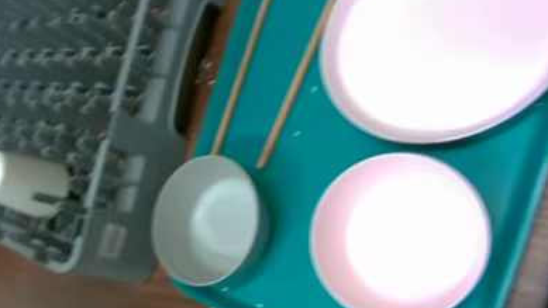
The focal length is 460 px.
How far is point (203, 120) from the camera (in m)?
0.484
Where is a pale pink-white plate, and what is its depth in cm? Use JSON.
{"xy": [402, 222], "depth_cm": 34.1}
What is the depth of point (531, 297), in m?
0.302
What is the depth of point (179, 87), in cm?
48.8
